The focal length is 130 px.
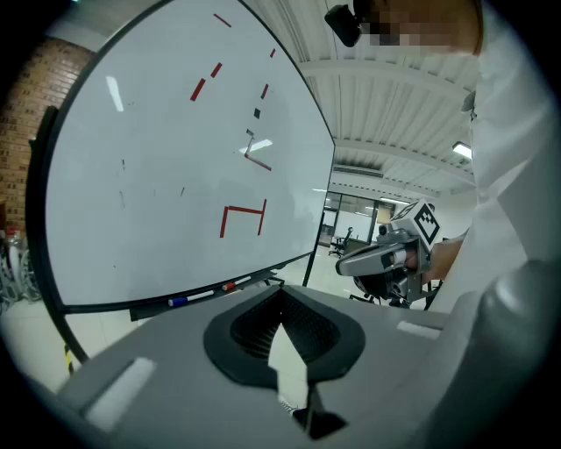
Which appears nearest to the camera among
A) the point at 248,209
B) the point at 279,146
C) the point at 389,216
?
the point at 248,209

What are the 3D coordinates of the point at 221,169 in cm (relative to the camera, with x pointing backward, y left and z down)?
(-28.1, 13.9, -12.5)

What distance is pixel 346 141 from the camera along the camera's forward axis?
2221mm

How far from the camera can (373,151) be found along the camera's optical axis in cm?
205.7

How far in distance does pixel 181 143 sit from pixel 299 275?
9.128 feet

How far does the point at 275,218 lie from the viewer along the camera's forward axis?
19.76 inches

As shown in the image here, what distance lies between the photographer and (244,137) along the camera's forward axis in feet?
1.001

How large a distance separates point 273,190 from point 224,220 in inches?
8.19

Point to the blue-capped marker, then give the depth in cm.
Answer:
(180,300), 22.6 cm

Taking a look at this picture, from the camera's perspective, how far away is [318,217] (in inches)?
36.53

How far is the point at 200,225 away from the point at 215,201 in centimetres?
6.6

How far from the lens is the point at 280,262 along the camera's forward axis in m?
0.605

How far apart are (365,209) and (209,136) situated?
4.643 m

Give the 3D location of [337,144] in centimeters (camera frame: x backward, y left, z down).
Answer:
(-230.2, -111.6, -157.9)

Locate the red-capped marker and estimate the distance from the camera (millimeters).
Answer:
(229, 286), 347 millimeters

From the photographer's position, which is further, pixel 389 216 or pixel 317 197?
pixel 389 216

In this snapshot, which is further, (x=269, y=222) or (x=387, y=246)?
(x=269, y=222)

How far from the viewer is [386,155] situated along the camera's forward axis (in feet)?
6.791

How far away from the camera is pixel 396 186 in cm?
305.8
